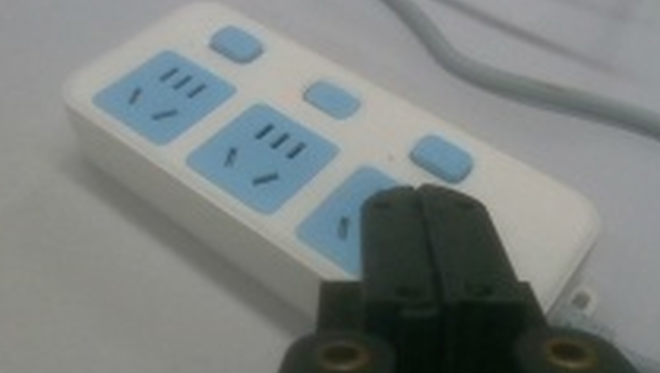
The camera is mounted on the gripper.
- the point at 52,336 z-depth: 20.0 cm
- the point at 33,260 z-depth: 21.6 cm
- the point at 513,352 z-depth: 7.2 cm
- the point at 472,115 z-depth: 26.3 cm
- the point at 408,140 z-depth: 21.3 cm
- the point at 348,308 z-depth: 8.8 cm
